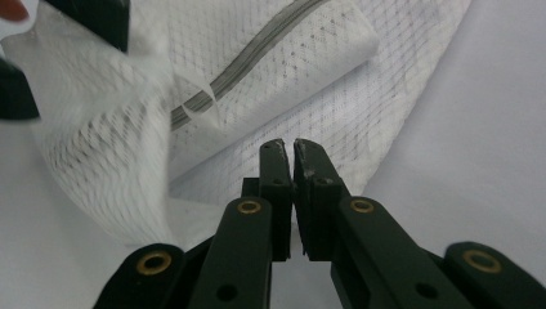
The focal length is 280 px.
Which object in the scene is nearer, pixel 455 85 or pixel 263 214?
pixel 263 214

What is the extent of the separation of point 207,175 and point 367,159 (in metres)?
0.083

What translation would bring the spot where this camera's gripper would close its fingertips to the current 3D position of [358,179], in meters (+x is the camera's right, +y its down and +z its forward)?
(0.029, 0.005, 0.010)

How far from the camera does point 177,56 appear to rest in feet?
0.581

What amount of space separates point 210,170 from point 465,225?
0.120m

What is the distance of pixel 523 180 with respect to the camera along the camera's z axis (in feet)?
0.369

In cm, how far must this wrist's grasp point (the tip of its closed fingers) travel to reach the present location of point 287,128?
4.6

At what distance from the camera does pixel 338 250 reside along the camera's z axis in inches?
2.87

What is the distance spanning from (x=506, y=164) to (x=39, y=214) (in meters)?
0.269

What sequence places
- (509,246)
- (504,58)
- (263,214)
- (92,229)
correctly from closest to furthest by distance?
(263,214) → (509,246) → (504,58) → (92,229)

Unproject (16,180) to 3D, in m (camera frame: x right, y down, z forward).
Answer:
(-0.194, 0.020, 0.210)

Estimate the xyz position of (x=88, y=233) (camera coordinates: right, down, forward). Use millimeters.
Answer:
(-112, 48, 168)

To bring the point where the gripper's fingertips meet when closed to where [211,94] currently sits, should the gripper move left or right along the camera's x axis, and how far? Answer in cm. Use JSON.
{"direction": "left", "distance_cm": 4.3}

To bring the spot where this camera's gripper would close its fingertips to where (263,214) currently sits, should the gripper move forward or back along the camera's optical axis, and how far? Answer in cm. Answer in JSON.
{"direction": "back", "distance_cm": 4.7}

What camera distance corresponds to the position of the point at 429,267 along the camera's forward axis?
48mm

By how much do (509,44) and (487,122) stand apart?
4.6 centimetres

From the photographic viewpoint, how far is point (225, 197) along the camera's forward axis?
14.0cm

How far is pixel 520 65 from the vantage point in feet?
0.430

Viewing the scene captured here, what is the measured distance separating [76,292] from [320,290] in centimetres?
13.7

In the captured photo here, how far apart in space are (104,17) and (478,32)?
16.9 centimetres

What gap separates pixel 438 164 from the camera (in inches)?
4.91

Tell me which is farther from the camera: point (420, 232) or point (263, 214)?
point (420, 232)

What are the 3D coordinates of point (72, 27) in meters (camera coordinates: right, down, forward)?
(-0.074, -0.047, 0.104)

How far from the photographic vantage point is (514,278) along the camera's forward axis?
0.159 ft

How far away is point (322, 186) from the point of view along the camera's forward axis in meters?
0.072

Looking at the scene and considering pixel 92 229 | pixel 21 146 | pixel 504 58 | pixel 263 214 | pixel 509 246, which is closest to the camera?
pixel 263 214

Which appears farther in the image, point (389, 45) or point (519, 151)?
point (389, 45)
